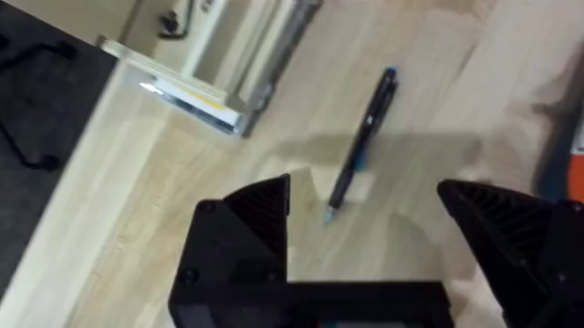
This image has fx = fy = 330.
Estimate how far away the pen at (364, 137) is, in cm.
28.1
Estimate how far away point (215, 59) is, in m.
0.26
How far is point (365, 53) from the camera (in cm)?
29.3
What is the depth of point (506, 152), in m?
0.26
